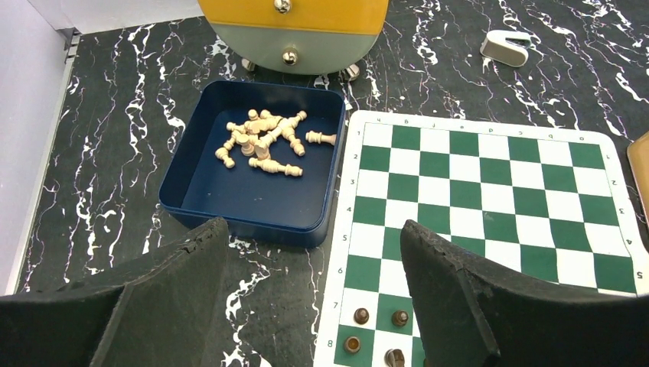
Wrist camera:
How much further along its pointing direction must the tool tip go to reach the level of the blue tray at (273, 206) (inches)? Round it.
Approx. 6 in.

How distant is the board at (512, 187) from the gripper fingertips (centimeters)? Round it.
About 34 cm from the board at (512, 187).

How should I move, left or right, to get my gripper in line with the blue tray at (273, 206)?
Left, judging by the image.

